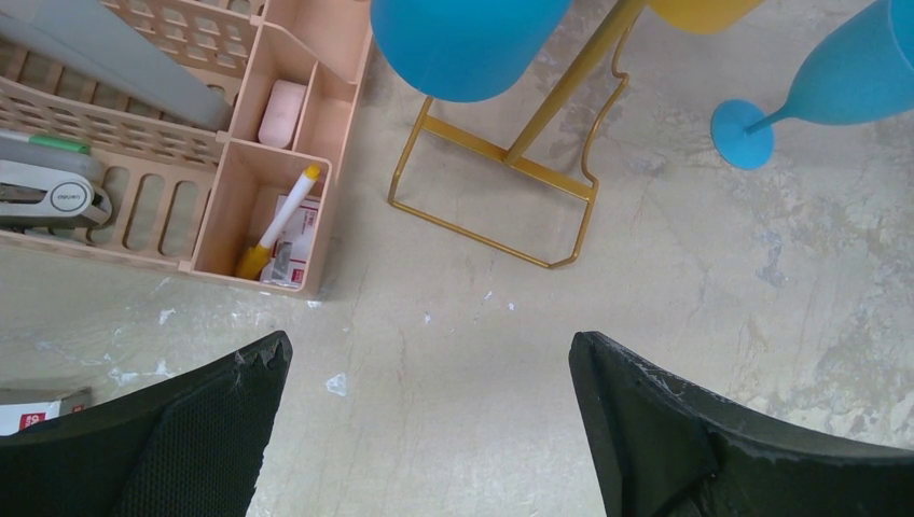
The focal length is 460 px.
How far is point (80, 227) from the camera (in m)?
0.319
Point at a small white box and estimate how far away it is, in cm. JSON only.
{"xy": [284, 271], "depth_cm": 33.7}
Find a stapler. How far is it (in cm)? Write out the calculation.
Pixel: (49, 198)
Endpoints: (56, 169), (56, 227)
Span in pixels = 227 - 169 = 58 px
True span ≈ 3.8 cm
Distance = focal length · true span / span in pixels = 460 · 3.8 / 58 = 30.1 cm
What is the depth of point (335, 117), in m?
0.366
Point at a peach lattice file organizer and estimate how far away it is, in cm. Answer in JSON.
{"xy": [195, 183], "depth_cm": 34.5}
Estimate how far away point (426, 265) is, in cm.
37.8
